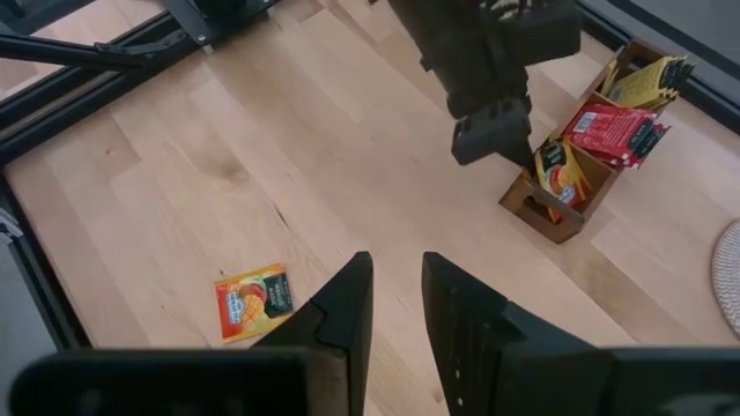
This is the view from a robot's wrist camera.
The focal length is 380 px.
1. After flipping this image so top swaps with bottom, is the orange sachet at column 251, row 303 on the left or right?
left
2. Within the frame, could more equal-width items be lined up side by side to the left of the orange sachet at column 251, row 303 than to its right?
no
